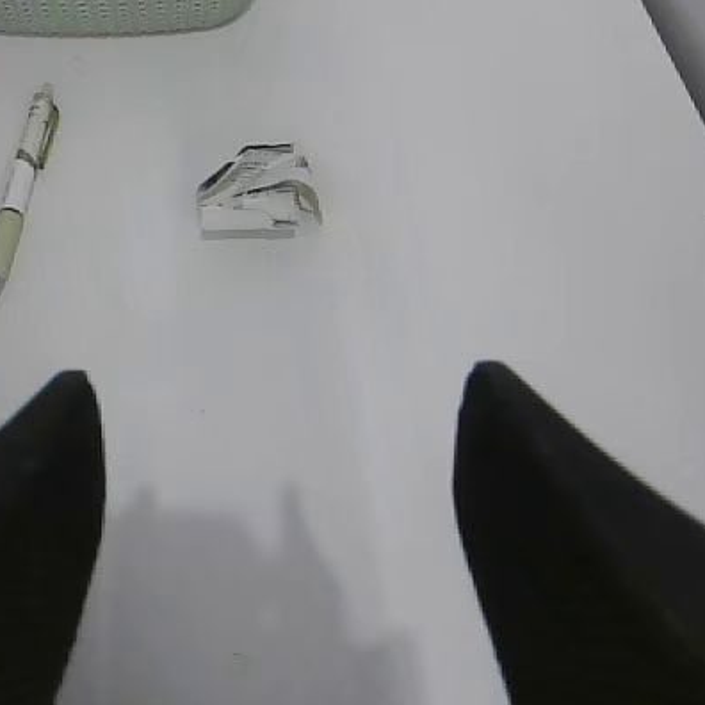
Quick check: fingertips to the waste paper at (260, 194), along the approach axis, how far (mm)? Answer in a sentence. In the gripper's forward direction, the gap from the tips to the waste paper at (260, 194) measures 305 millimeters.
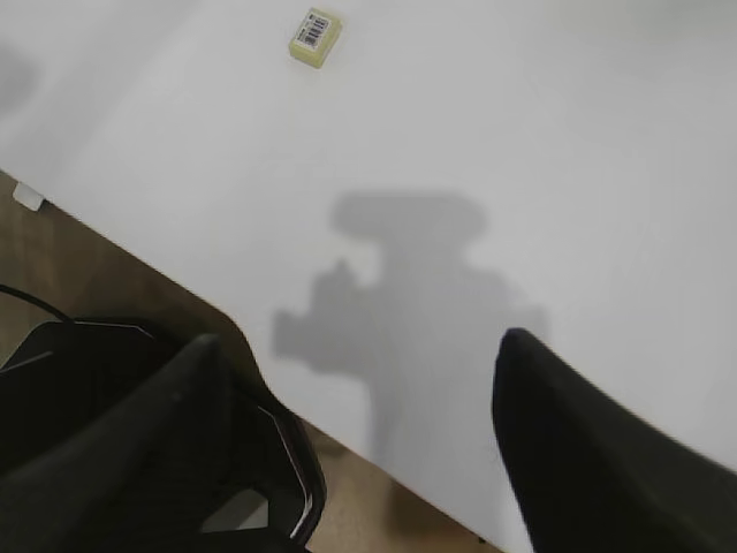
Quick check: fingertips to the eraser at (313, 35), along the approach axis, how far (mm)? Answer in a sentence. In the gripper's forward direction, the gap from the tips to the eraser at (313, 35) measures 275 millimeters.
